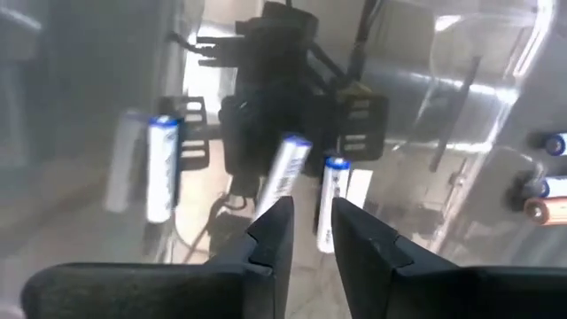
Q1. What's the horizontal offset of the white battery near (337, 167) from the tool tip in this view?
A1. Right by 1.3 cm

Q2. What is the forward (approach-axis) distance from the jaw tips to the white battery near (337, 167)?
A2. 2.2 cm

Q3. How much higher or lower than the tool line is the white battery near (337, 167), as seen by the wrist camera?
A3. Up by 1.0 cm

Q4. Should the hand be moved left or right to match up with the dark copper-banded battery near (546, 209)?
A4. Right

